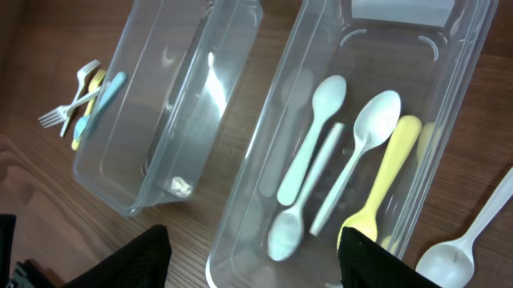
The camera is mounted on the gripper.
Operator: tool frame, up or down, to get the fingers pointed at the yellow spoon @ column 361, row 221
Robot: Down.
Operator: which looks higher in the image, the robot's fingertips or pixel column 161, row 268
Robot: The robot's fingertips.
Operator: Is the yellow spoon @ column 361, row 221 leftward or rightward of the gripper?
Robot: Right.
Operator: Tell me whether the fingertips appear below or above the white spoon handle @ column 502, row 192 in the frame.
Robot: Below.
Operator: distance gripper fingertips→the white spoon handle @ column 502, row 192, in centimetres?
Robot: 25 centimetres.
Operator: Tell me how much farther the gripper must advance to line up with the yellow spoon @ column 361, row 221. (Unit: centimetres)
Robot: 13 centimetres.
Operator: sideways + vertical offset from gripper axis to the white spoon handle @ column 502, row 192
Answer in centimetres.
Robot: Right: 22 centimetres, then down: 6 centimetres.
